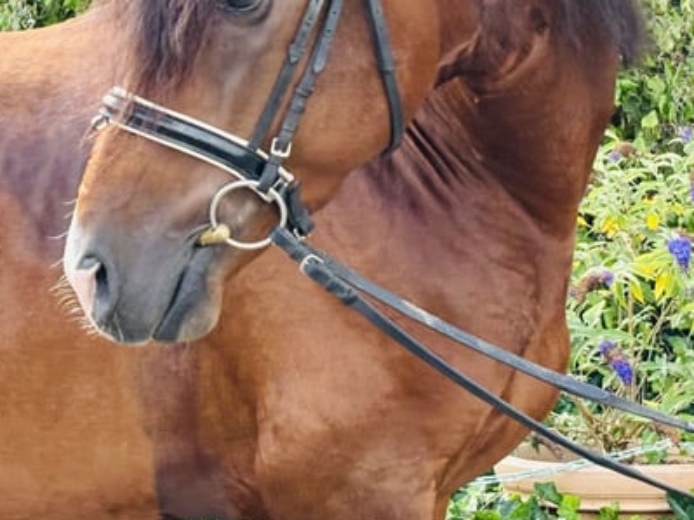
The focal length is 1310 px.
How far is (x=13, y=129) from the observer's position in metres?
2.34

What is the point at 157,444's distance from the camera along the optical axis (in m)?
2.38

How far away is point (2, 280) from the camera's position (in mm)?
2292

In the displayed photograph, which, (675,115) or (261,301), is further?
(675,115)

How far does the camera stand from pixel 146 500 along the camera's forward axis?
96.1 inches

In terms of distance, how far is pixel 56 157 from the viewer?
2326mm

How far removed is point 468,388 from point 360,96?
558mm

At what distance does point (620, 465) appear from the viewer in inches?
99.2

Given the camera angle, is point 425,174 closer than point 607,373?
Yes

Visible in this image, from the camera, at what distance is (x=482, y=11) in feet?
7.11

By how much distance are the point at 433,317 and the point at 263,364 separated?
1.02 feet

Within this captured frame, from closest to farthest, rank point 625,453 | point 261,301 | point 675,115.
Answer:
point 261,301
point 625,453
point 675,115

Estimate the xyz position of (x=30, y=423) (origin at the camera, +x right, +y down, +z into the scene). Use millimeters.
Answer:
(-565, 292, 2328)

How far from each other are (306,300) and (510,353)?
37 cm

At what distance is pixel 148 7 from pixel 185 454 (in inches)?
34.3

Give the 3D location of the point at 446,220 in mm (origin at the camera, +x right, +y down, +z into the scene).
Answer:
(181, -74, 2423)

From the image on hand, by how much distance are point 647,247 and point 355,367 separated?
246 centimetres

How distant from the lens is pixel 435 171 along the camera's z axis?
243 cm

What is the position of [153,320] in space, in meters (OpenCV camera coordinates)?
(-0.29, 0.09, 1.94)

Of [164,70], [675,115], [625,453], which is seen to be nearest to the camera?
[164,70]

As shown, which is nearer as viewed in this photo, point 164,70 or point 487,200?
point 164,70

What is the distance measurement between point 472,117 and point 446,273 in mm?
293

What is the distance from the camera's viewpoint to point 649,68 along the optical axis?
519 centimetres
